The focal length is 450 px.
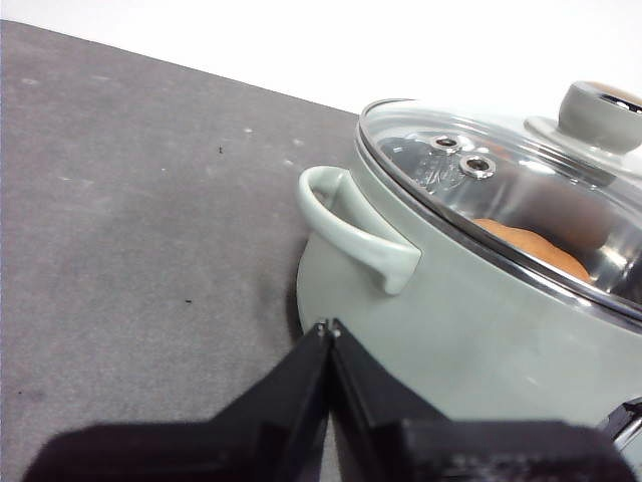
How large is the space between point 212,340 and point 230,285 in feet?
0.174

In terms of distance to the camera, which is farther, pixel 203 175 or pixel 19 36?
pixel 19 36

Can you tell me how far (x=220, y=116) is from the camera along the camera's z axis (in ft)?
1.895

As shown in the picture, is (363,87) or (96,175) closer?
(96,175)

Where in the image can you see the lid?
[501, 166]

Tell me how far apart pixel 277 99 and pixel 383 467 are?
70.2cm

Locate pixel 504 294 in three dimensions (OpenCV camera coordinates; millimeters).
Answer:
(69, 21, 179)

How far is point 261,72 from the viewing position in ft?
2.457

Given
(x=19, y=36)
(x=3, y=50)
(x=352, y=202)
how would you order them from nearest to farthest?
(x=352, y=202) < (x=3, y=50) < (x=19, y=36)

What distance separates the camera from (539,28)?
0.740 metres

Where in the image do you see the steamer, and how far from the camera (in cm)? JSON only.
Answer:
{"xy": [451, 321], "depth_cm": 19.3}

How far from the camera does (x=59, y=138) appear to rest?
0.414m

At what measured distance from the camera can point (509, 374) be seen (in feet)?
0.615

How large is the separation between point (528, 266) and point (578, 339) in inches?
1.39

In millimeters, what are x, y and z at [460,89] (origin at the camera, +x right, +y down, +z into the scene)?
(227, -261, 786)

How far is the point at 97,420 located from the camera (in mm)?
214

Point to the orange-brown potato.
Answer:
(533, 247)

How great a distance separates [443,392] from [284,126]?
48.4cm

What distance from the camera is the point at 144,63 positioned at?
0.656 metres

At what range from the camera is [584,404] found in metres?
0.186
